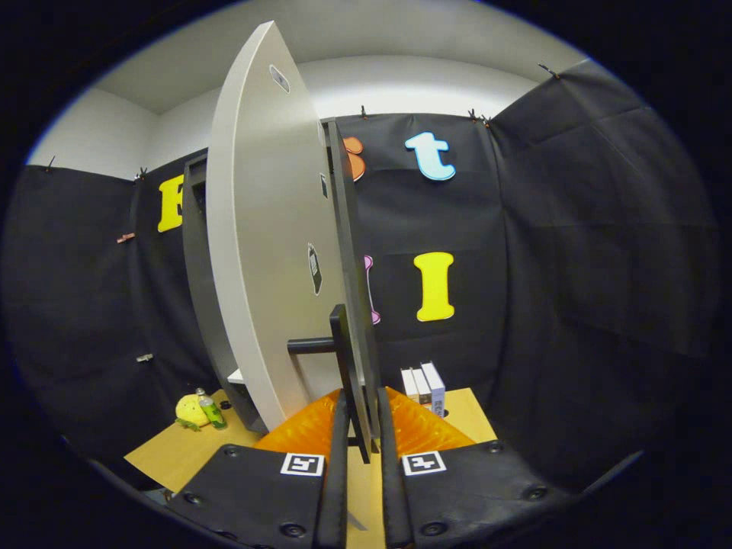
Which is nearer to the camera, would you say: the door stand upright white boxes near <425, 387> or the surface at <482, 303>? The door stand upright white boxes near <425, 387>.
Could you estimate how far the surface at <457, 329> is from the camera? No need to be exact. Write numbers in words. Ninety-two centimetres.
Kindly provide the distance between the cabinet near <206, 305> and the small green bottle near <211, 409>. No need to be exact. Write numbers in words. Forty-seven centimetres.
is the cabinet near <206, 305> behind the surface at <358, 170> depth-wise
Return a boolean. False
